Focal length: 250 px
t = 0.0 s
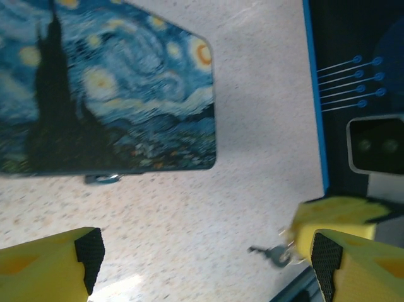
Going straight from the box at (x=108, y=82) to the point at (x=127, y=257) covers 0.172m.
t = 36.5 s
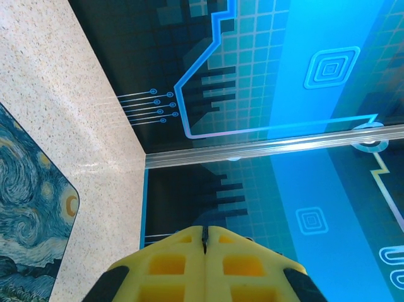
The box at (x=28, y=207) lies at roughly 0.178m from the camera.
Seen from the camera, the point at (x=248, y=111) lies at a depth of 0.720m.
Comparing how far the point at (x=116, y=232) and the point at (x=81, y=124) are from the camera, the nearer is the point at (x=81, y=124).
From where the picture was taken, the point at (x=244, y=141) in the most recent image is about 0.834m away.
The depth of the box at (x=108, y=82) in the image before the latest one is 0.167m.
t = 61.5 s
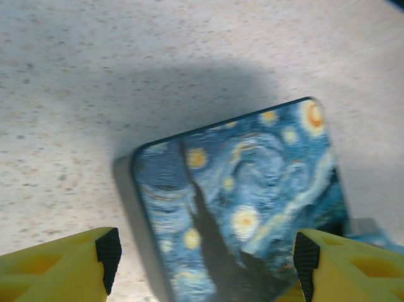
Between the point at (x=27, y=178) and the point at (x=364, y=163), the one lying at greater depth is the point at (x=364, y=163).
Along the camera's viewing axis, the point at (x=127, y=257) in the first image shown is 0.244m out.
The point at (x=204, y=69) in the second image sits 0.589m from the camera.
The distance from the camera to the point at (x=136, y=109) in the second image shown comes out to 0.675m.
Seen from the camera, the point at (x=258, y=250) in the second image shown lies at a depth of 0.071m.
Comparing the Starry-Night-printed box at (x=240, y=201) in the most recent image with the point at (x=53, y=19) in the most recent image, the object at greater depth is the point at (x=53, y=19) in the most recent image.
